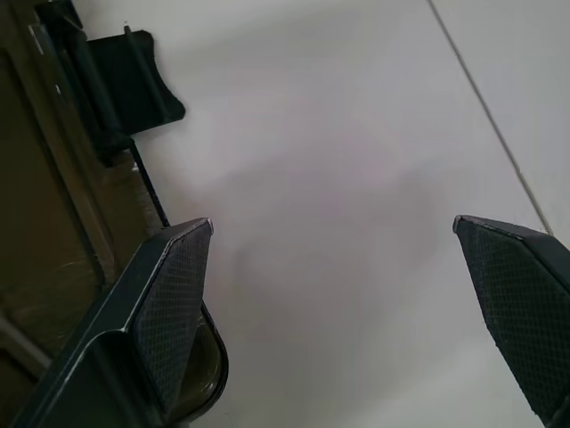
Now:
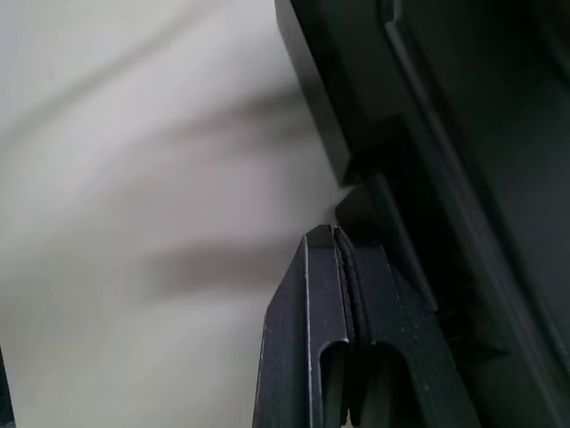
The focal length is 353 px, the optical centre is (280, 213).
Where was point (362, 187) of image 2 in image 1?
moved
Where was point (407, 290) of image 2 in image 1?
on the gripper
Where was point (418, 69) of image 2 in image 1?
out of view
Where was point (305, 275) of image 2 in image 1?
on the gripper
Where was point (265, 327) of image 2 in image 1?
on the gripper
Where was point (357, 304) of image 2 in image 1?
on the gripper
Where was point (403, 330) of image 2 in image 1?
on the gripper
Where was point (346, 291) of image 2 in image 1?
on the gripper
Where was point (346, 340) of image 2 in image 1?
on the gripper
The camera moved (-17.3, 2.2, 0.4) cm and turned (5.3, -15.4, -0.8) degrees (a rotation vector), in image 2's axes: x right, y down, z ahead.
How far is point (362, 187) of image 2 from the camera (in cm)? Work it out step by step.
Match in image 1: it moved, so can't triangulate
Estimated depth: about 8.3 cm
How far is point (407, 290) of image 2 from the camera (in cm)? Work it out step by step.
Match in image 1: it moves with the camera, so can't triangulate
Estimated depth: about 6.7 cm
